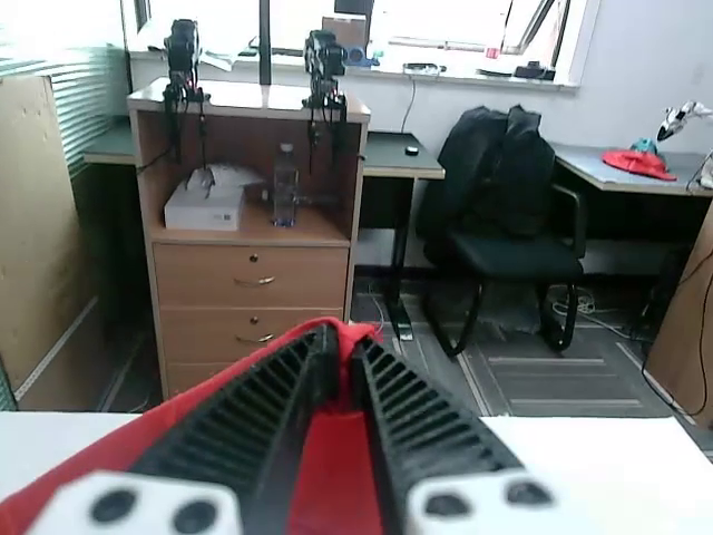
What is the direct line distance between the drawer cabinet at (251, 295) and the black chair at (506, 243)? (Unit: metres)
approximately 1.07 m
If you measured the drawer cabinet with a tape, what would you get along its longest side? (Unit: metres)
approximately 0.53 m
